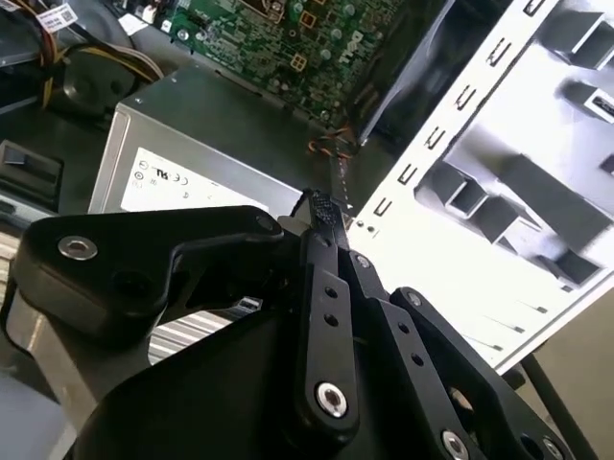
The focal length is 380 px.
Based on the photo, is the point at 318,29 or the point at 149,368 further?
the point at 318,29

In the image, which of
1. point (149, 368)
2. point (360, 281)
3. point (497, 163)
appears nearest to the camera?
point (149, 368)

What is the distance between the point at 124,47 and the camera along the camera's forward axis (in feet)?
1.037

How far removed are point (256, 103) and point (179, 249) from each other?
0.256 meters

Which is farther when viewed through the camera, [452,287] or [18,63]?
[452,287]

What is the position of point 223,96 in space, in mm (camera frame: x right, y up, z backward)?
(-63, 101, -287)

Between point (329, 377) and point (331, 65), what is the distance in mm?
298

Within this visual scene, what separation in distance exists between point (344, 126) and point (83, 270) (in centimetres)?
26.7

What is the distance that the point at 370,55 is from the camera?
1.019 feet

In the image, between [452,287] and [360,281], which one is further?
[452,287]

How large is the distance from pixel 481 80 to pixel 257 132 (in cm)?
14.4

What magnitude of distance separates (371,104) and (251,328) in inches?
6.73

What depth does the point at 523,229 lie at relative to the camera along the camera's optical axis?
0.404 meters

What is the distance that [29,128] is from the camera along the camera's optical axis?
289 millimetres

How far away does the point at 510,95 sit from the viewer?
1.098 feet

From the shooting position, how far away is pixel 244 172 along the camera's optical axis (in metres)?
0.213

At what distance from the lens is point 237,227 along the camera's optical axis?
0.102m

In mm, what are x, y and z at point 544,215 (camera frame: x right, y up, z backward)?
(195, 12, -307)

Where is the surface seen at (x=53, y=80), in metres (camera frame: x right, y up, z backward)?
(-0.200, 0.118, -0.298)

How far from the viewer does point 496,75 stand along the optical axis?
0.557ft

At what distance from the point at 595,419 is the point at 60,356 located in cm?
270.4

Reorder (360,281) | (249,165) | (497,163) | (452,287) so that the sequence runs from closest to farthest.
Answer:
(360,281), (249,165), (497,163), (452,287)

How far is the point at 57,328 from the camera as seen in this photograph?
2.57 inches
